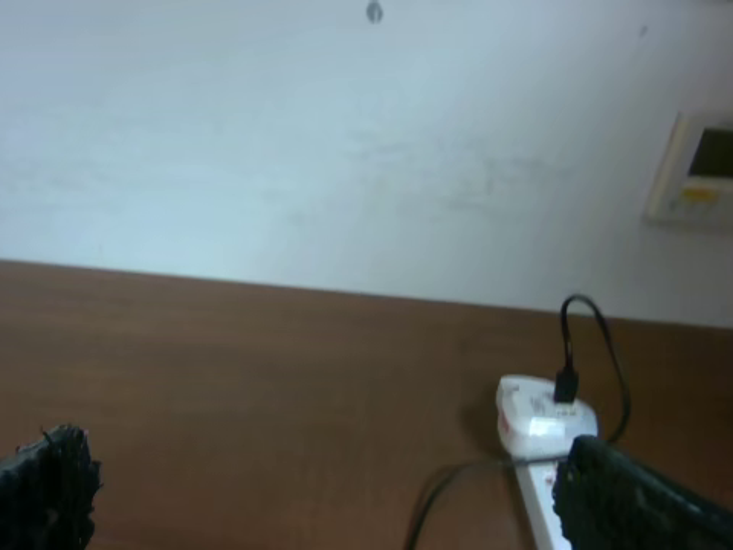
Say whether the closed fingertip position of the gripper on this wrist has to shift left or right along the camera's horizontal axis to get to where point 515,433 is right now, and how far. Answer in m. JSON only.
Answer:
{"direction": "right", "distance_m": 0.120}

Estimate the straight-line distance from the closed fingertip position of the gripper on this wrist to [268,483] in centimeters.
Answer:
31.3

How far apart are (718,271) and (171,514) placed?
67.2 centimetres

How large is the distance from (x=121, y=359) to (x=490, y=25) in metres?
0.516

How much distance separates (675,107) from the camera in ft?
1.837

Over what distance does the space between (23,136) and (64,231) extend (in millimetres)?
126

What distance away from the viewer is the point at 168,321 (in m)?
0.556

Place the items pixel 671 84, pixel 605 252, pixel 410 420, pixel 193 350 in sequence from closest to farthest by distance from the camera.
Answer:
pixel 410 420, pixel 193 350, pixel 671 84, pixel 605 252

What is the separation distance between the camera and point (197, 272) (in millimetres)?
655

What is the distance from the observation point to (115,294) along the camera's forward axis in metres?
0.599

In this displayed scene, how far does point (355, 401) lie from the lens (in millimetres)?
471

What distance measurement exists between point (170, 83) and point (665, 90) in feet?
1.789

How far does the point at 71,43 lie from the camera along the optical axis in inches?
20.93

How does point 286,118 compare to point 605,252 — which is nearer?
point 286,118

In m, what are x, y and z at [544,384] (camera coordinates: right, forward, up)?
(0.166, 0.478, -0.103)

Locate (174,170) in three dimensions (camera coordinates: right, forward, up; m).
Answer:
(-0.236, 0.594, 0.129)

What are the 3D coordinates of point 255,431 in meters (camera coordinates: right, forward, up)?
(-0.095, 0.420, -0.134)

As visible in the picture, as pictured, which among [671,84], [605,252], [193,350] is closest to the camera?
[193,350]

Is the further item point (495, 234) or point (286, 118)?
point (495, 234)

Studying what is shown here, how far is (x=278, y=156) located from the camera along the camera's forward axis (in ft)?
1.924

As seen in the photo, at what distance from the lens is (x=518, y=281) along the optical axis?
25.77 inches

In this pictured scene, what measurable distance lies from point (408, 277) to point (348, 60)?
27.4cm

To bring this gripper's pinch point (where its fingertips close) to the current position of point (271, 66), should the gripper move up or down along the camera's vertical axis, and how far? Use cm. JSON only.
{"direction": "up", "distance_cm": 26.6}

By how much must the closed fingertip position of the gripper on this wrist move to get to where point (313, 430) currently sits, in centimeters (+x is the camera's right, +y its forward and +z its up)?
(-3.9, 33.5, -10.0)

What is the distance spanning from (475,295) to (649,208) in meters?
0.225

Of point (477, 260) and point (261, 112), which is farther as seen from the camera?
point (477, 260)

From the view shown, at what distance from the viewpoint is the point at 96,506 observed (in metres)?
0.337
